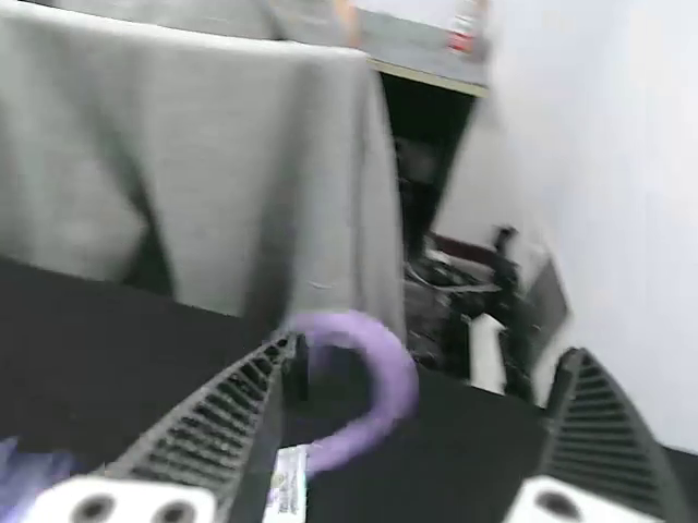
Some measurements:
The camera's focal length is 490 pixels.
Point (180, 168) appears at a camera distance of 62 centimeters.
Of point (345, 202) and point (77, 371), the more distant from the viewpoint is point (345, 202).
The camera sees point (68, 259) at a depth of 67 centimeters.
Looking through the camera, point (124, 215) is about 67 centimeters away.
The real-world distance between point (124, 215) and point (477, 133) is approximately 127 centimeters.
